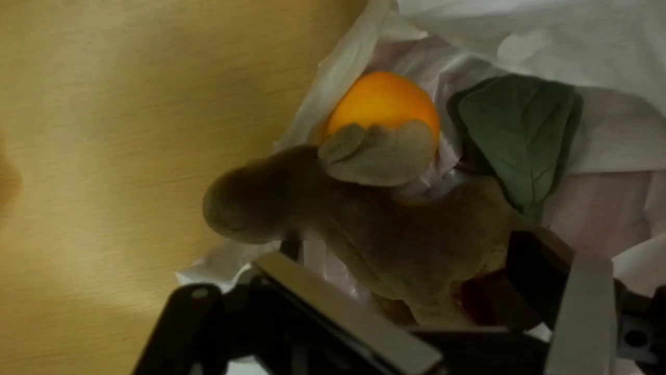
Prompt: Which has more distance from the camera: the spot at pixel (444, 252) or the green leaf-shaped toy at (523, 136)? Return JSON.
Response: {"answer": "green leaf-shaped toy at (523, 136)"}

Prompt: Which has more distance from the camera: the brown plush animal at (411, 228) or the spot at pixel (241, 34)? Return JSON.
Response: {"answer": "spot at pixel (241, 34)"}

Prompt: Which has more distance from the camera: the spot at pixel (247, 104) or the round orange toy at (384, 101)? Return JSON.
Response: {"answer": "spot at pixel (247, 104)"}

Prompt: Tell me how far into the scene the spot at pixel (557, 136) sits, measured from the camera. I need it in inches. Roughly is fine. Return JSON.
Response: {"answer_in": 10}

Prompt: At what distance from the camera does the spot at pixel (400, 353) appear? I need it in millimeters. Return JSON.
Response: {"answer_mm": 73}

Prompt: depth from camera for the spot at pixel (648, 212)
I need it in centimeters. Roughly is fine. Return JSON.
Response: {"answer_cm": 27}

